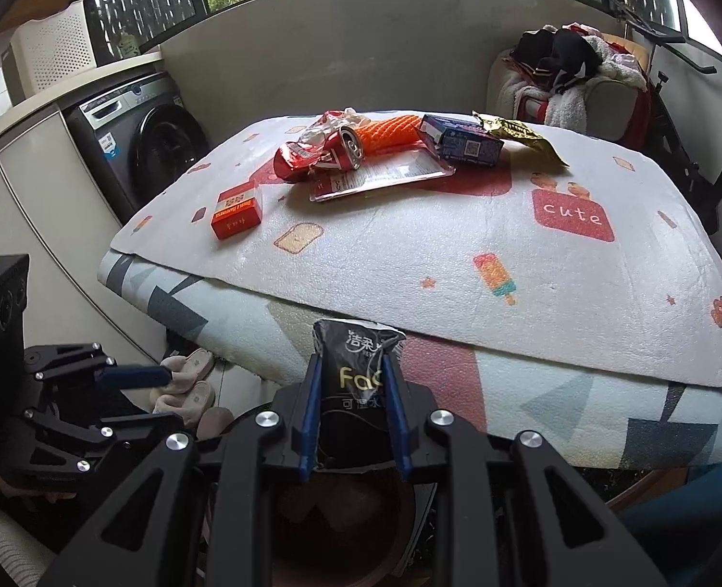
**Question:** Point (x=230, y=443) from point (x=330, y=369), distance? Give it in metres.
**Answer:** 0.054 metres

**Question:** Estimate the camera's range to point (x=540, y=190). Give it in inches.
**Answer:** 10.9 inches

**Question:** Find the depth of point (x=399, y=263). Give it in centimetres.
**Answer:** 23.6 centimetres

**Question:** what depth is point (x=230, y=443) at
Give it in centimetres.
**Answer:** 6.5 centimetres

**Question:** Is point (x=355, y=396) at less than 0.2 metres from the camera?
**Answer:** Yes

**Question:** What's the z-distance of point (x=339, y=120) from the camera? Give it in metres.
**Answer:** 0.361 metres

